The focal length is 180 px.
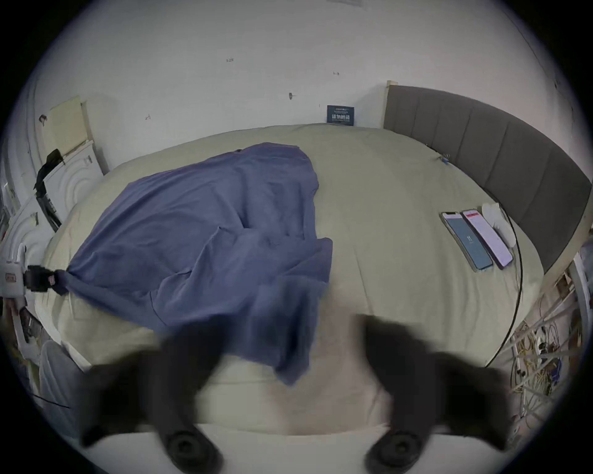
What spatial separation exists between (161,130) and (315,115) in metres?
1.018

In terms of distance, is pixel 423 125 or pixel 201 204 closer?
pixel 201 204

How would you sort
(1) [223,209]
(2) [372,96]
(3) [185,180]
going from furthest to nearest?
(2) [372,96]
(3) [185,180]
(1) [223,209]

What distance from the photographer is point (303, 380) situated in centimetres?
14.9

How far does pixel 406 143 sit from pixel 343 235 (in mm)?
620

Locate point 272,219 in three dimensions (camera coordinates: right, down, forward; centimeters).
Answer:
(-3.7, -2.7, 26.6)

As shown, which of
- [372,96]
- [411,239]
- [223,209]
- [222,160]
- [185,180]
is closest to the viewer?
[411,239]

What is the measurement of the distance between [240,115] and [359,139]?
2.360ft

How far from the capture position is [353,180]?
0.349 m

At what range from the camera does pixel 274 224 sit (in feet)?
0.855

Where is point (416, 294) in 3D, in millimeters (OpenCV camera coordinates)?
(147, 71, 177)

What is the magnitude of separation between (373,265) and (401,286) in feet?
0.149

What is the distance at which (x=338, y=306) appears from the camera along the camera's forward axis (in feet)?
0.584

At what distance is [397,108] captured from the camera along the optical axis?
66.1 cm

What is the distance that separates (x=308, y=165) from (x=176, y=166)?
47.6 centimetres

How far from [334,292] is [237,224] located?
0.173m

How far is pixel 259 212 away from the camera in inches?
10.89

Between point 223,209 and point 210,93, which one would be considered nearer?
point 223,209

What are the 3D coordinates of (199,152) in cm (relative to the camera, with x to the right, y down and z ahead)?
(-39.1, -34.0, 58.1)

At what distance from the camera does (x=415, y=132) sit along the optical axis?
58.5 cm

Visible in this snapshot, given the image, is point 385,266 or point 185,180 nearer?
point 385,266

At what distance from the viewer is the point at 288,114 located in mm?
880

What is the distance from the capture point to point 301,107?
0.855 meters
